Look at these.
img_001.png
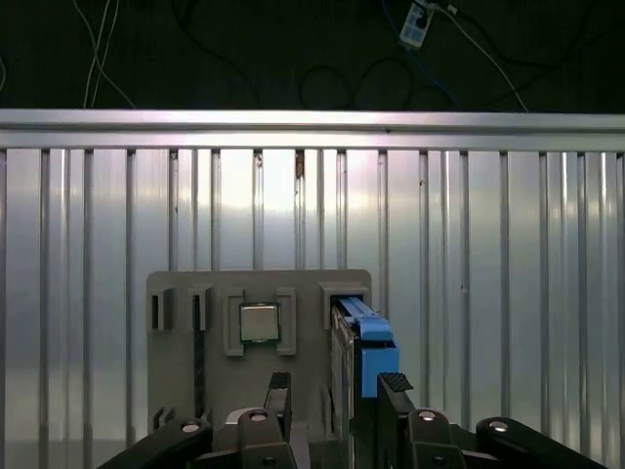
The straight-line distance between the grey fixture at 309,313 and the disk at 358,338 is 148 millimeters.
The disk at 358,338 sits 213 millimeters from the camera.
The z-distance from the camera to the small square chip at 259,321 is 344 millimeters.
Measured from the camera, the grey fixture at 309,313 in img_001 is 358 millimeters away.
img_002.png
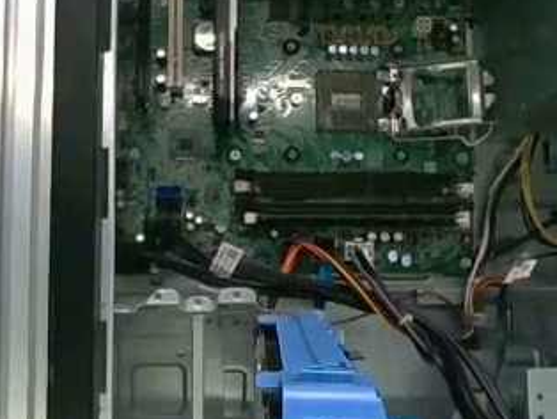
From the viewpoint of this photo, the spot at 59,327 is 298 millimeters away.
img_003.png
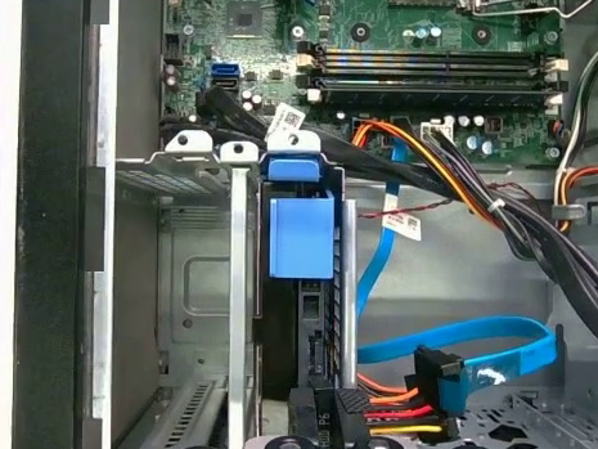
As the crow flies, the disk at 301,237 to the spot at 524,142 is 208 millimeters.
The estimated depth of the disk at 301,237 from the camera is 166 millimeters.
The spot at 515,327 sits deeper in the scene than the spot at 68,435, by 45 millimeters.
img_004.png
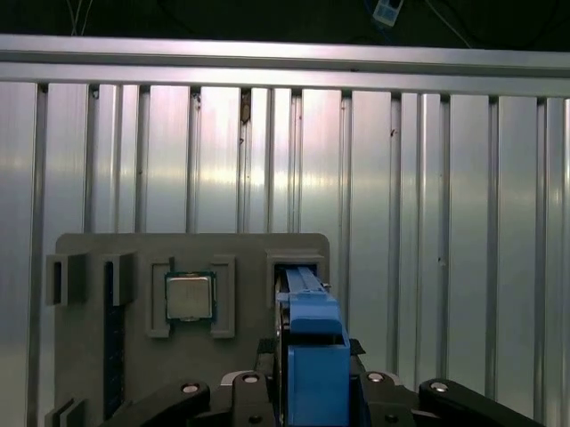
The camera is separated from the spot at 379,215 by 279 millimeters.
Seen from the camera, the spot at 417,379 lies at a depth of 276 millimeters.
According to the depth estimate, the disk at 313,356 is 117 millimeters from the camera.
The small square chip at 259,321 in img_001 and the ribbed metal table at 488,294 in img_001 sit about 221 millimeters from each other.
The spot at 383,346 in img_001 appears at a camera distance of 211 millimeters.
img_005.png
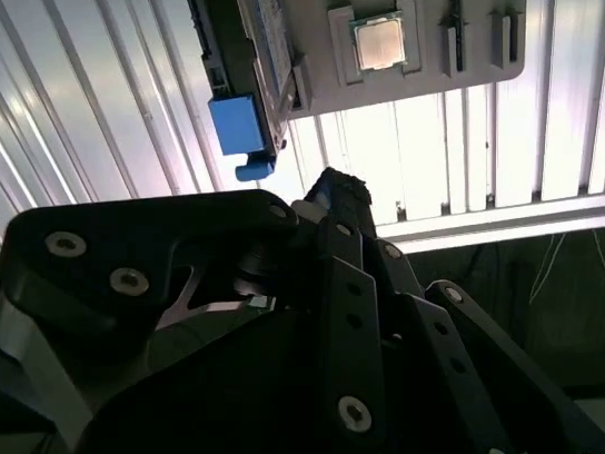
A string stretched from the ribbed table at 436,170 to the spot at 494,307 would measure 1282 millimeters.
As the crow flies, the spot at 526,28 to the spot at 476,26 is 35 millimeters.
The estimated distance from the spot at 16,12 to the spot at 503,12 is 359 millimeters.
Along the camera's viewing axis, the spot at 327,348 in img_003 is 177 millimeters out.
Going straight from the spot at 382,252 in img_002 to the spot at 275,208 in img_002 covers 78 millimeters.
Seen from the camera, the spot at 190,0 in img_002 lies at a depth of 482 millimeters.
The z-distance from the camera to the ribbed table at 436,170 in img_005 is 379 millimeters.
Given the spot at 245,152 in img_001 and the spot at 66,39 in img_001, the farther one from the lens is the spot at 66,39 in img_001.
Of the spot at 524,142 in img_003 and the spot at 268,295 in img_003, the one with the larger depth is the spot at 524,142 in img_003.
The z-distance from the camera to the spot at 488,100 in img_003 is 294 millimeters.
